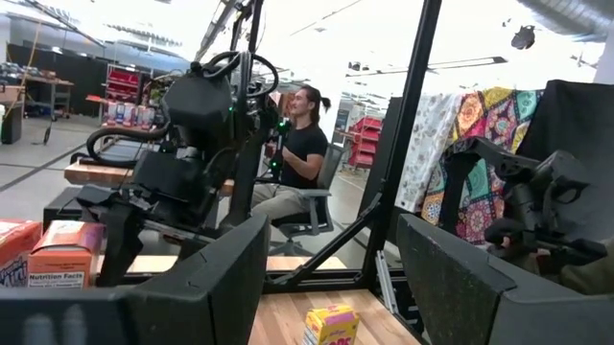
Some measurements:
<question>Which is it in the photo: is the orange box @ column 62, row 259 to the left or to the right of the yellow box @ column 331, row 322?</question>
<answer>left</answer>
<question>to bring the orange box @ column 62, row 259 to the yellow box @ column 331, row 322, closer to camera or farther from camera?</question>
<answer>farther</answer>
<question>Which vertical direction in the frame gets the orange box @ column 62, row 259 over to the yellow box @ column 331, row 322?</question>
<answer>down</answer>
